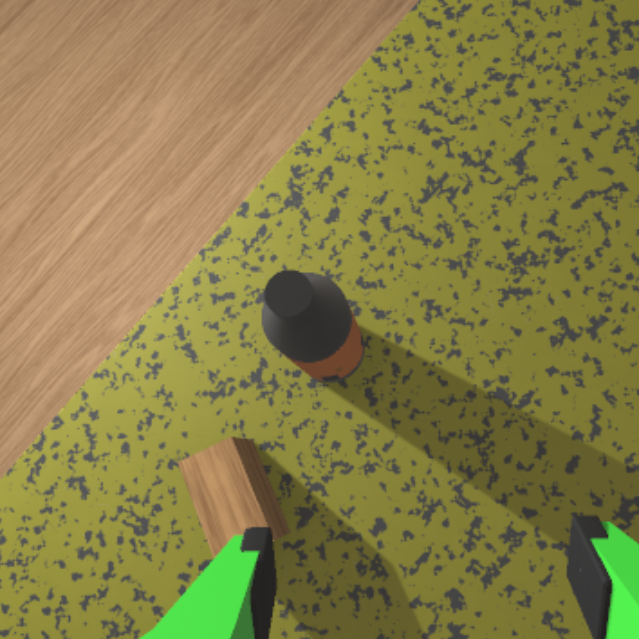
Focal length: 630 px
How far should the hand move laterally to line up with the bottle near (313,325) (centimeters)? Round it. Close to 4 cm to the left.
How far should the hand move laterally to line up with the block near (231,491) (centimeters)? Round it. Close to 11 cm to the left.
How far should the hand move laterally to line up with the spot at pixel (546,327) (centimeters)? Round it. Close to 15 cm to the right.
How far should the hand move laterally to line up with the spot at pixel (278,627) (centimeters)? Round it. Close to 8 cm to the left.
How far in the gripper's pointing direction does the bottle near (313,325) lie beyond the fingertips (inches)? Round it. 11 in forward.
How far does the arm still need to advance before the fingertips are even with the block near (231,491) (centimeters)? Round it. 30 cm ahead.
